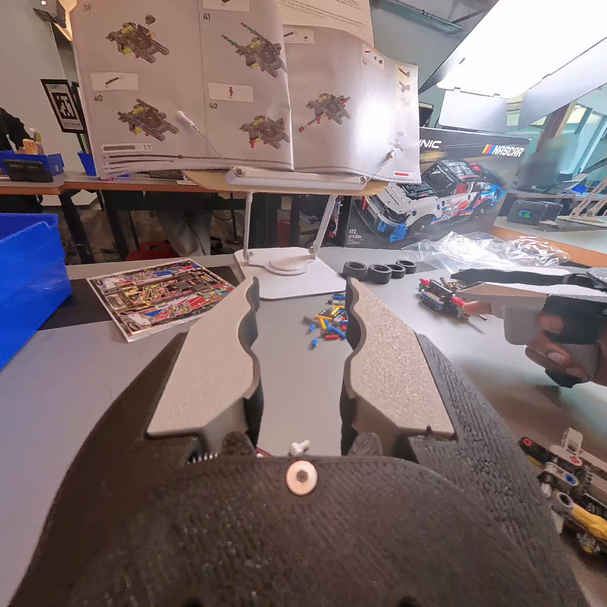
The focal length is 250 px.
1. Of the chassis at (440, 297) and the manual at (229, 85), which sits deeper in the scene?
My answer is the chassis.
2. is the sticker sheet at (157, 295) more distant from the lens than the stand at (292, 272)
no
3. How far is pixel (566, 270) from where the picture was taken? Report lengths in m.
I'd estimate 0.257 meters.
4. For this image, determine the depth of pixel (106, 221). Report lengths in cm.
About 322.3 centimeters from the camera.
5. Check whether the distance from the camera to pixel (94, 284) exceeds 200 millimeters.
yes
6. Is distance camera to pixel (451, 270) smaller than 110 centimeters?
yes
